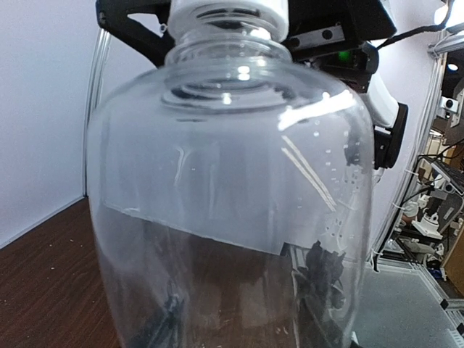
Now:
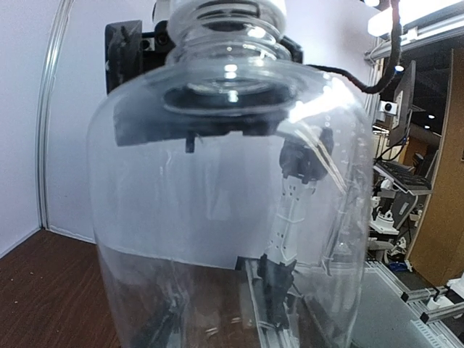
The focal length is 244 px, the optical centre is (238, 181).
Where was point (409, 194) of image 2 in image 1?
[461, 198]
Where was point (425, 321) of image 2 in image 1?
[462, 332]
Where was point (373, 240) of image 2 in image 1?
[415, 242]
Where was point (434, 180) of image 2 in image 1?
out of view
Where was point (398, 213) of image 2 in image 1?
[443, 217]
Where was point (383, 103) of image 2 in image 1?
[444, 99]
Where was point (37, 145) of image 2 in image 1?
[87, 114]
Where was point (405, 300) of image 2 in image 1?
[444, 307]
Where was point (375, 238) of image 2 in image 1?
[417, 240]
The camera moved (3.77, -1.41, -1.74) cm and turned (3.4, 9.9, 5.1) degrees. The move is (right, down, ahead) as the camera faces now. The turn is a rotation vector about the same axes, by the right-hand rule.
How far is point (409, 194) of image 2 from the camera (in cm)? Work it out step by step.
Match in image 1: (461, 198)
Lens distortion: too large to triangulate
Estimated depth ~ 55.7 cm
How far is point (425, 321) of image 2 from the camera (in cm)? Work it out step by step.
Match in image 1: (462, 332)
Lens distortion: too large to triangulate
Estimated depth ~ 47.9 cm
